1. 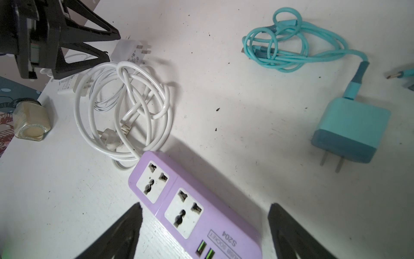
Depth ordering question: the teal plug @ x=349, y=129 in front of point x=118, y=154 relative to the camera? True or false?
true
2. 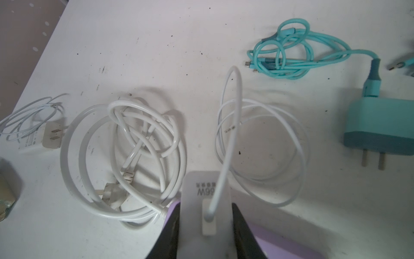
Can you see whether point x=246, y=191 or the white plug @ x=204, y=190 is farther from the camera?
point x=246, y=191
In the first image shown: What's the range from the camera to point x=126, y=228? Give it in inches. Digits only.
3.0
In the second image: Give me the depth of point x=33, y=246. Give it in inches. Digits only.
9.0
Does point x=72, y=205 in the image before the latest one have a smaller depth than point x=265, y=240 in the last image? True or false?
false
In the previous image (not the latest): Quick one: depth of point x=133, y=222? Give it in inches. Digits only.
3.3
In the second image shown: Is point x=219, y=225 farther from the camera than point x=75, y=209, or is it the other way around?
point x=75, y=209
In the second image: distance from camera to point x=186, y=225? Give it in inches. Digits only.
2.9
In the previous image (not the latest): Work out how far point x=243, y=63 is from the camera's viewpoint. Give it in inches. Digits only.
8.4
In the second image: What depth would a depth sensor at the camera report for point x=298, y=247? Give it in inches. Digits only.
5.4
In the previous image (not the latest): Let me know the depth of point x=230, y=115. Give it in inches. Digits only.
7.8
